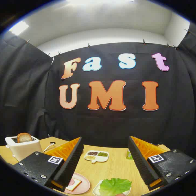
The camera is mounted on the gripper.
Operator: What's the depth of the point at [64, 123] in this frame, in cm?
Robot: 98.4 cm
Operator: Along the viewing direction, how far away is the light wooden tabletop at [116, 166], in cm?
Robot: 34.9 cm
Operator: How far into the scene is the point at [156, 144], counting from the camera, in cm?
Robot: 60.8 cm
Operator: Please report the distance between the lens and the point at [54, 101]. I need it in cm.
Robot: 110.4 cm
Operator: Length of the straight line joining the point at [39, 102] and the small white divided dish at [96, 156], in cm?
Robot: 106.0 cm
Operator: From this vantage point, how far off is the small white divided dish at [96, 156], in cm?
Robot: 46.6 cm
